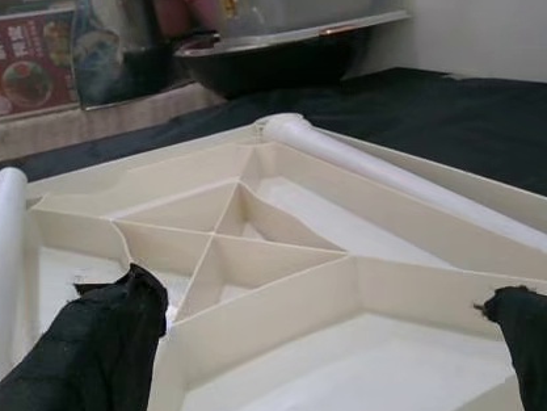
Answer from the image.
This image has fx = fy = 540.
Along the camera's viewing axis, the ribbed underside near 308,302 is 29.0 centimeters out.
From where the picture was taken, the surface at 416,43 is about 94.7 centimeters away.
The surface at 314,349 sits 27.7 centimeters from the camera.
The surface at 432,205 and the surface at 333,349 differ in depth, and the closer of them is the surface at 333,349.
The surface at 521,198 lies at roughly 32.2 centimeters from the camera.
The segment joining the surface at 314,349 and the ribbed underside near 308,302 has a length of 2.6 centimeters.
Checking the surface at 50,146 against the surface at 283,398, the one with less depth is the surface at 283,398.
